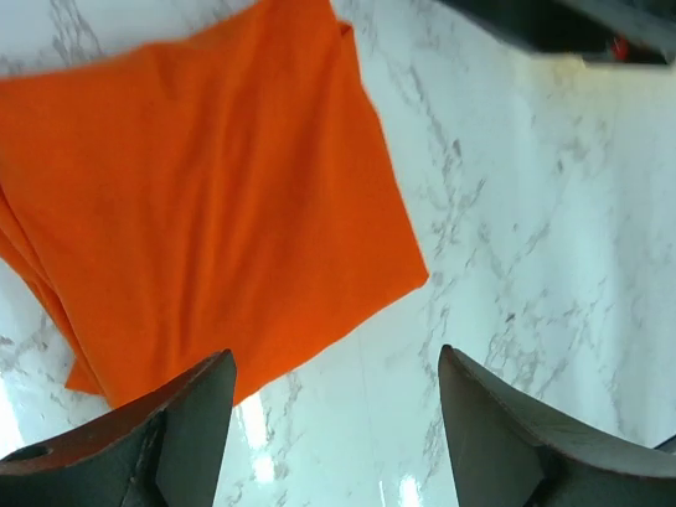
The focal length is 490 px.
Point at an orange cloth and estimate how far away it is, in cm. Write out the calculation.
Pixel: (190, 195)
Opposite edges: (16, 270), (387, 155)
Size in the image = √((387 − 16)² + (270 − 155)²) = 388 px
Actual size ≈ 22.9 cm
Depth = focal length × actual size / size in the image = 490 × 22.9 / 388 = 28.9 cm
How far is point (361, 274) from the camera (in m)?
0.337
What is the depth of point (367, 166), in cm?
32.9
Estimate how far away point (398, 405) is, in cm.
39.8
